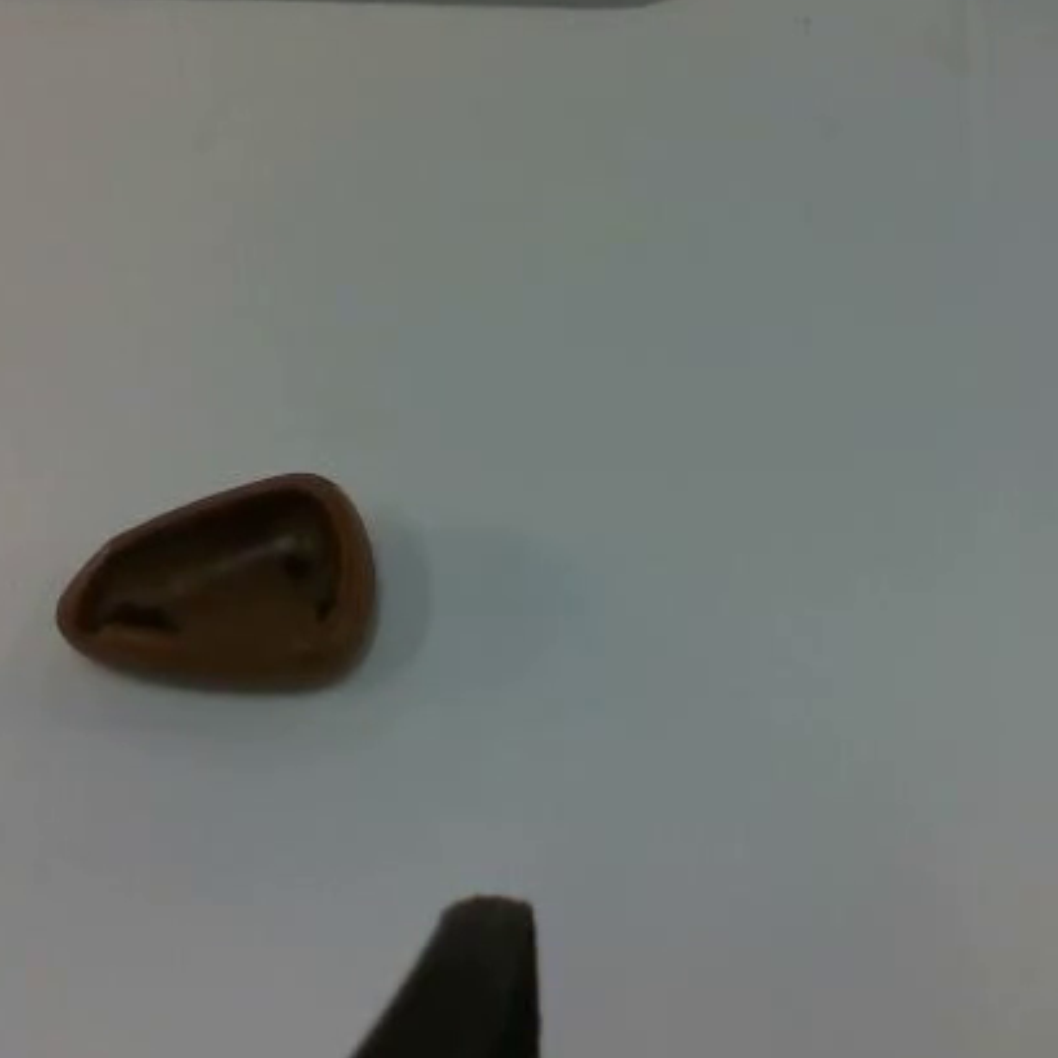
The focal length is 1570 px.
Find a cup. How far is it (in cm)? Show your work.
Location: (226, 585)
Endpoints: (71, 583), (376, 583)
Apparent span = 376 − 71 = 305 px
Real span ≈ 9.4 cm
Distance = focal length × real span / apparent span = 1570 × 9.4 / 305 = 48.4 cm
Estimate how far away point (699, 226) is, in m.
0.619
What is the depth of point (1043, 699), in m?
0.469
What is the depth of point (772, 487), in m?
0.528
